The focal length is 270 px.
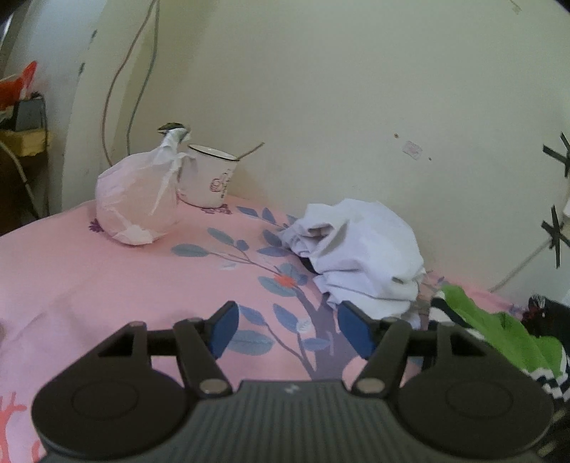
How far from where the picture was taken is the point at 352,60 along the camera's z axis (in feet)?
1.242

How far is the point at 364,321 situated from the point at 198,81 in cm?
51.1

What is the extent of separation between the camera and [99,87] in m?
0.336

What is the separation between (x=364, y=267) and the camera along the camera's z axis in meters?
0.264

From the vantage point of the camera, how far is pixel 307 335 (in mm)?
231

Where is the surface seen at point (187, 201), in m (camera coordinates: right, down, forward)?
(-0.175, -0.069, 0.410)

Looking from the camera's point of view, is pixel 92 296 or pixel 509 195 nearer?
pixel 92 296

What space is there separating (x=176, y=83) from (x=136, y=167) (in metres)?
0.323

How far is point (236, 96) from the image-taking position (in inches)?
16.71

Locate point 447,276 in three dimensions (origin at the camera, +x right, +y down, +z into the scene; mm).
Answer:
(349, 77, 516)

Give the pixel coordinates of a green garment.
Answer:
(499, 328)

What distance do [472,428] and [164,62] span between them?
629 mm

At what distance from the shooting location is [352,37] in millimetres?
359

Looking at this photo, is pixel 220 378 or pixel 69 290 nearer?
pixel 220 378

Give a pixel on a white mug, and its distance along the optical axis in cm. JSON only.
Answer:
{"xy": [210, 178], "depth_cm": 40.4}

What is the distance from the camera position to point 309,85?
16.00 inches

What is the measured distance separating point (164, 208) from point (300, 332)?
0.184 metres

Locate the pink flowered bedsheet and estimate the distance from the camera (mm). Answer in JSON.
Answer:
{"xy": [107, 285], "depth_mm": 184}

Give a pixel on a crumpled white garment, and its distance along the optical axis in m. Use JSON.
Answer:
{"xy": [363, 256], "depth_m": 0.272}

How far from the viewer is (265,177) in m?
0.480

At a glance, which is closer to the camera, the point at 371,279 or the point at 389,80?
the point at 371,279

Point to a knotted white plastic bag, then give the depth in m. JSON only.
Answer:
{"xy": [139, 199], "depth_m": 0.224}
